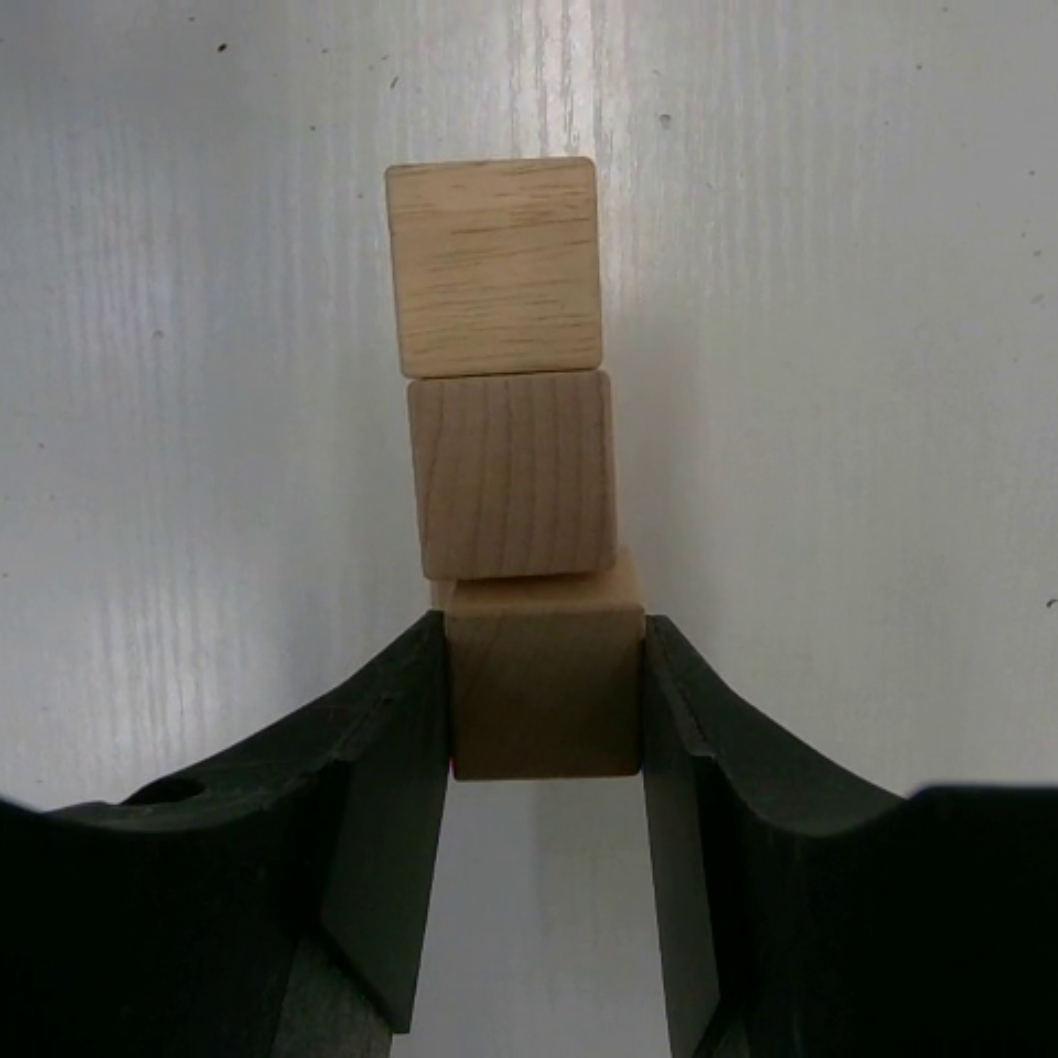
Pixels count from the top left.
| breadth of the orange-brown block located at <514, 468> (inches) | 1.2 |
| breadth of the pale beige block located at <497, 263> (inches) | 1.1 |
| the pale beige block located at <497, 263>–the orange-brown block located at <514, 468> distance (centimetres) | 2.9 |
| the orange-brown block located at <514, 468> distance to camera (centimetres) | 12.8 |
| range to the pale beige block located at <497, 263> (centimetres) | 12.2 |
